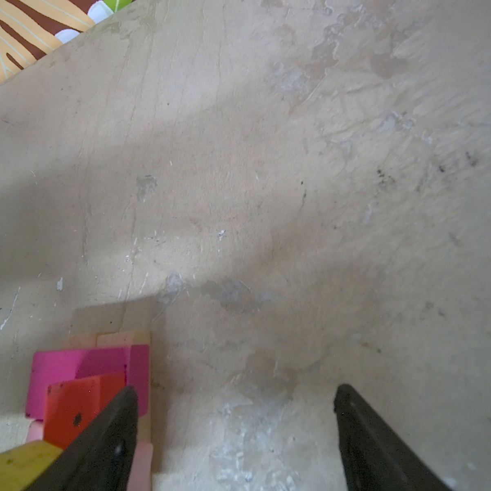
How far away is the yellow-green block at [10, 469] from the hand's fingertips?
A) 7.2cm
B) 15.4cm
A)
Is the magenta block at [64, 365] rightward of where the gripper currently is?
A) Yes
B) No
B)
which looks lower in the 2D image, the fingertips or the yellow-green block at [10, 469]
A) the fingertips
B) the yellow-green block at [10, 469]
B)
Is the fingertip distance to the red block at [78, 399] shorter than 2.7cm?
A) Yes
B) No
B)
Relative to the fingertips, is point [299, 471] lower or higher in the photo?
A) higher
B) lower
B)
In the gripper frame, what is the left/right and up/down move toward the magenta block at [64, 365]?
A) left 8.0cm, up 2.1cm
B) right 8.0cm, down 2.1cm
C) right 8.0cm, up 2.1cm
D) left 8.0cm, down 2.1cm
D)
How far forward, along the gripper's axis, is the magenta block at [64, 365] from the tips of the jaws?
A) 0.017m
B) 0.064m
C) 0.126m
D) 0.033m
D)
